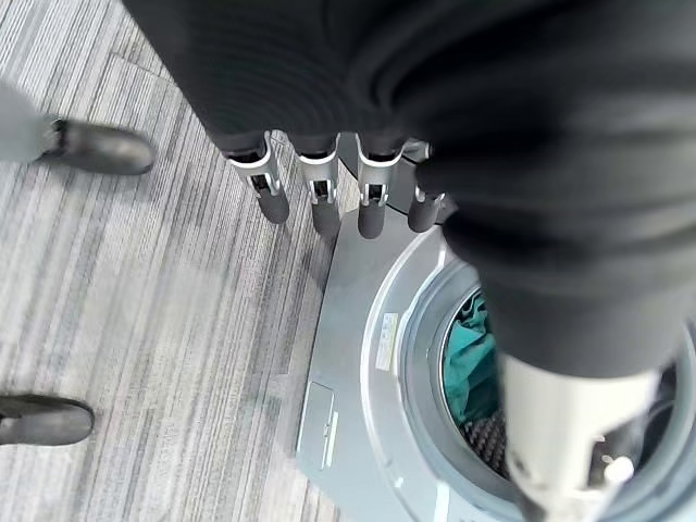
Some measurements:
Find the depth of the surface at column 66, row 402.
47 cm.
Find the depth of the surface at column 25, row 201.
45 cm.
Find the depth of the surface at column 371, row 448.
49 cm.
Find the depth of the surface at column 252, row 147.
11 cm.
